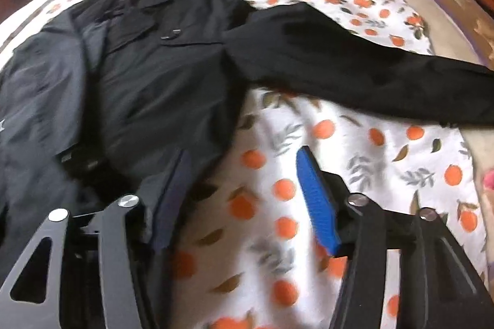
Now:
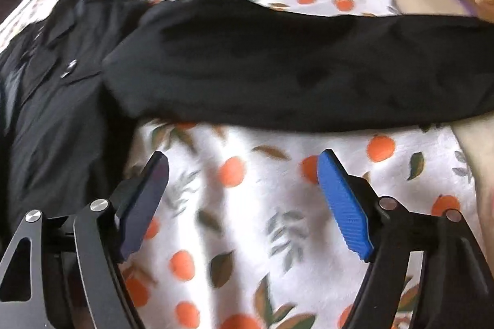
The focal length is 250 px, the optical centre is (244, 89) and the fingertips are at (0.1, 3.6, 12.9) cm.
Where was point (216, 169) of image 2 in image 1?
[312, 126]
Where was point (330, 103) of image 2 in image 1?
[389, 98]
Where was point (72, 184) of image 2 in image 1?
[191, 119]
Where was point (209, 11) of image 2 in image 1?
[316, 21]
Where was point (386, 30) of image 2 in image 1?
[424, 63]
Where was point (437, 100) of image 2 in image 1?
[453, 107]
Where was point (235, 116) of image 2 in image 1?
[330, 92]
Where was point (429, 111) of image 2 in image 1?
[447, 112]
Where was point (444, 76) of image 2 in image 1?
[458, 95]
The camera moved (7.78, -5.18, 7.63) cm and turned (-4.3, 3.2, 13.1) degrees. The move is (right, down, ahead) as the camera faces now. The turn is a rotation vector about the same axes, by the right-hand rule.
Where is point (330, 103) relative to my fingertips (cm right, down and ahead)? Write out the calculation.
Match in image 1: (389, 98)
Lens distortion: too large to triangulate
Estimated depth ~ 17.0 cm
Right of the camera ~ 6.1 cm
Down from the camera ~ 1.0 cm
Offset = (right, down, depth) - fingertips = (6.1, 1.0, 17.0) - (0.1, 3.6, 12.9) = (6.0, -2.6, 4.1) cm
Would closing now pinch that exact spot? no
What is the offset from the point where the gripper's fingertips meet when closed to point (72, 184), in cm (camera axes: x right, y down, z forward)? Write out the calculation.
Match in image 1: (191, 119)
Lens distortion: too large to triangulate
Estimated depth ~ 14.9 cm
Right of the camera ~ -13.2 cm
Down from the camera ~ 7.3 cm
Offset = (right, down, depth) - fingertips = (-13.2, 7.3, 14.9) - (0.1, 3.6, 12.9) = (-13.3, 3.7, 2.0) cm
Would closing now pinch that exact spot? no
